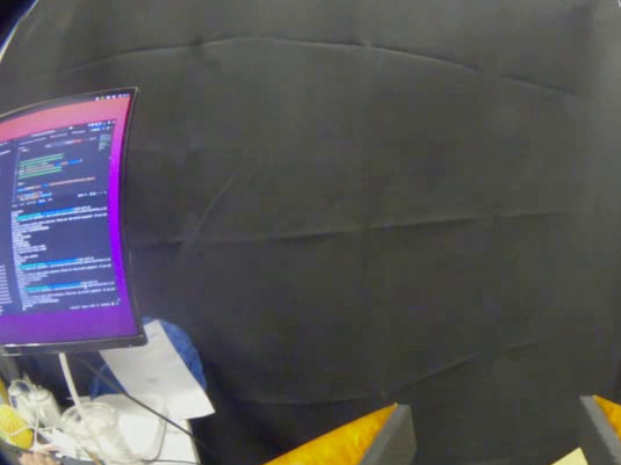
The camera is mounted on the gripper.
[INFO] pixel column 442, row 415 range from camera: 83.4 cm.
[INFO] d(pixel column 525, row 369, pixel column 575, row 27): 128.1 cm.
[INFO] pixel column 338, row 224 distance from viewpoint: 74.3 cm.
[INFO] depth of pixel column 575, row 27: 82.2 cm.
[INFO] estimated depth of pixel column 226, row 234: 71.5 cm.
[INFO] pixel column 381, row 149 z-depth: 73.9 cm.
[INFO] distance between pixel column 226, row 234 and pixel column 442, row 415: 73.6 cm.
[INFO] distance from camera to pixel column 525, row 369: 84.9 cm.
